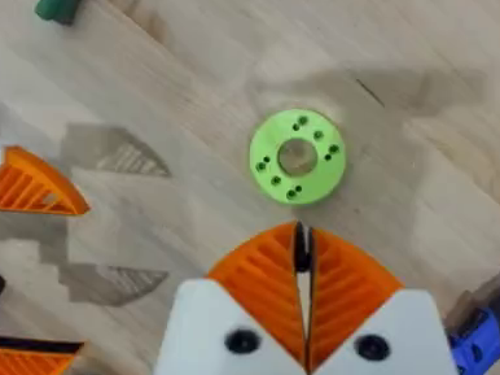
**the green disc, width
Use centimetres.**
Approx. 8.9cm

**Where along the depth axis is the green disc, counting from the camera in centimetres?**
Approx. 45.7cm

